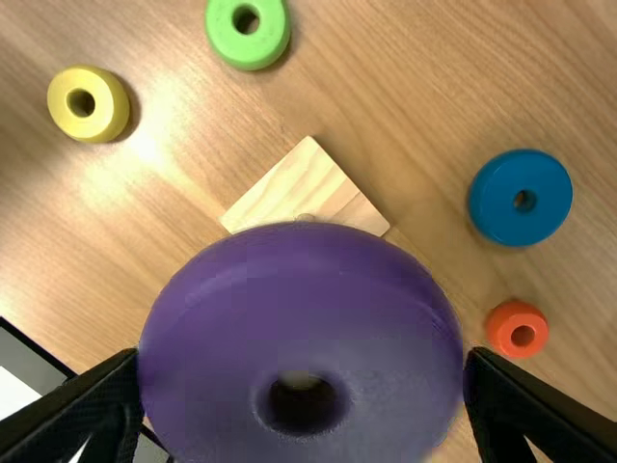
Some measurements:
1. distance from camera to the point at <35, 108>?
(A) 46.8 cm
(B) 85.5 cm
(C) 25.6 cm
C
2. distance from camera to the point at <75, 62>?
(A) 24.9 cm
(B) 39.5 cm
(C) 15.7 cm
A
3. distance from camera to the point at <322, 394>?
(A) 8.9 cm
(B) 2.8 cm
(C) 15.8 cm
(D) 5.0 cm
A
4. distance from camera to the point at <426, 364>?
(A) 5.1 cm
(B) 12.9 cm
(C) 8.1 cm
C
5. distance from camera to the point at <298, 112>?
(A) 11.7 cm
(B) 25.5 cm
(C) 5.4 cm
B
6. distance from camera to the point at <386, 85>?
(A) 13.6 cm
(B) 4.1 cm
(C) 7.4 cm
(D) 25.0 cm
D
